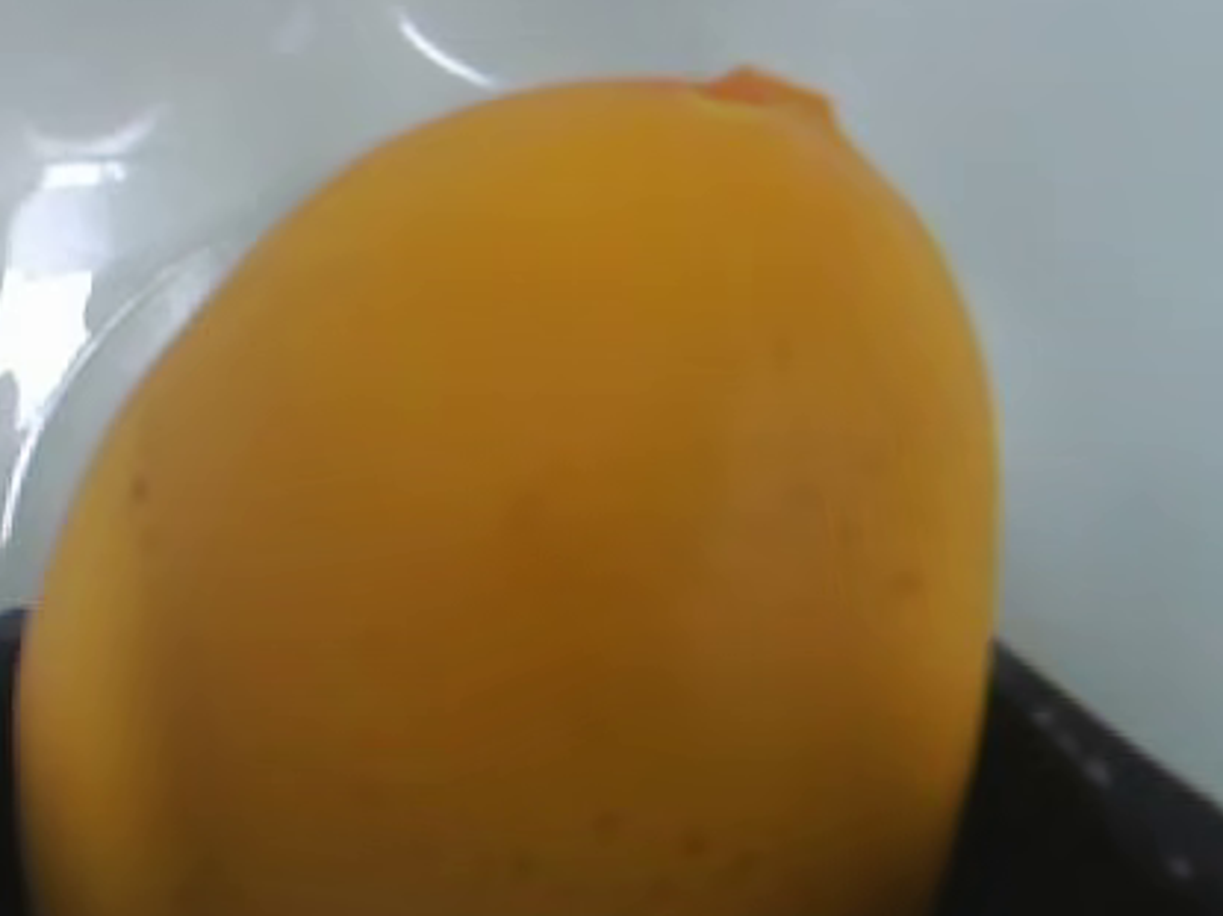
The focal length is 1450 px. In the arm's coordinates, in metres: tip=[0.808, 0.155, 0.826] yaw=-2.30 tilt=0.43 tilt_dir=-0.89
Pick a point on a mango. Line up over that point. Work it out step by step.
Mango: at (523, 590)
Going straight down, the gripper lands at: (478, 757)
Offset right in the image ≈ -0.002 m
Offset up in the image ≈ 0.019 m
Image right, in the arm's axes = (cos(yaw), sin(yaw)) = (cos(-2.30), sin(-2.30)) = (-0.666, -0.746)
Image up, in the arm's axes = (-sin(yaw), cos(yaw)) = (0.746, -0.666)
Move = offset right × image right + offset up × image up = -0.002 × (-0.666, -0.746) + 0.019 × (0.746, -0.666) = (0.016, -0.011) m
New position = tip + move = (0.808, 0.155) + (0.016, -0.011) = (0.824, 0.144) m
Distance to move = √(0.016² + (-0.011)²) = 0.019 m
Lined up before the move (within 0.02 m)? 0.019 < 0.02, so yes
